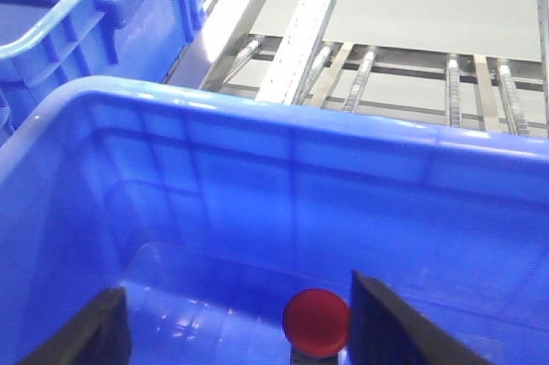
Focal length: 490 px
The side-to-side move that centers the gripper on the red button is 1.8 inches right.
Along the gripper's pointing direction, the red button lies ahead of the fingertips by 5.3 inches.
